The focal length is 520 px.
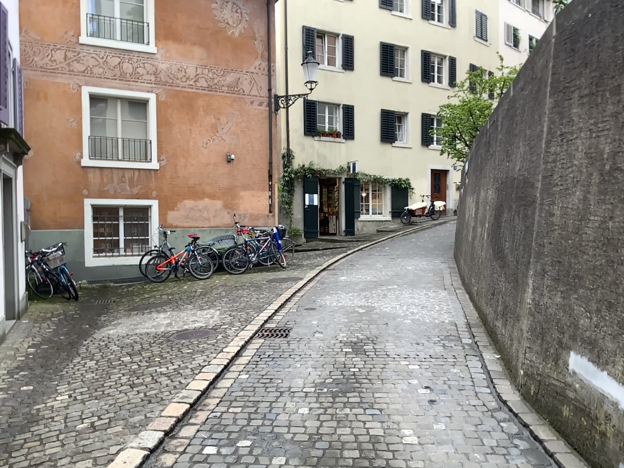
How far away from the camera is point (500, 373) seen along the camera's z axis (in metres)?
4.24

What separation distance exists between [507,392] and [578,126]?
196 cm

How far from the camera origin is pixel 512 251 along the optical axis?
451 centimetres

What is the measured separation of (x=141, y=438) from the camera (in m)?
3.18

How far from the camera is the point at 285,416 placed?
3535 millimetres

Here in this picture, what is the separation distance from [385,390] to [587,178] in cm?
209

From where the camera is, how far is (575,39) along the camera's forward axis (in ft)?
11.6

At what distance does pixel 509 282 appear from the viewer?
4.49 m

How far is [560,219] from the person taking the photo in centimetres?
345

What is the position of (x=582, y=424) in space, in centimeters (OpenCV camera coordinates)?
(157, 108, 294)

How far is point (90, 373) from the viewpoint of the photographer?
179 inches

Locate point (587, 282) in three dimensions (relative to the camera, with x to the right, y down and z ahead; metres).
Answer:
(1.64, 0.28, 3.03)

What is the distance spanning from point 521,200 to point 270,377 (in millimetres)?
2588

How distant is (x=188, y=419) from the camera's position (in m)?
3.46

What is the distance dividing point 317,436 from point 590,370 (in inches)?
64.2

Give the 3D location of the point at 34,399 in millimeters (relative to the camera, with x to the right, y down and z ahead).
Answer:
(-2073, 1258, 3941)
